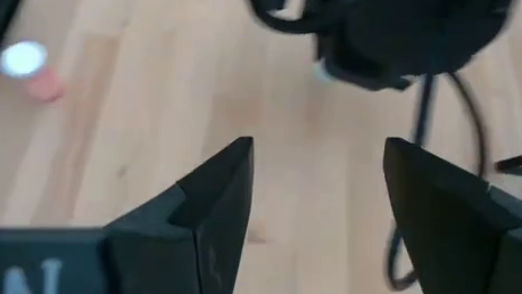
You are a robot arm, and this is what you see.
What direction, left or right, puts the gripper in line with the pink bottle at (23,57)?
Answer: Left.
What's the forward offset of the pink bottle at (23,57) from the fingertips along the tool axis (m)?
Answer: 0.163 m.
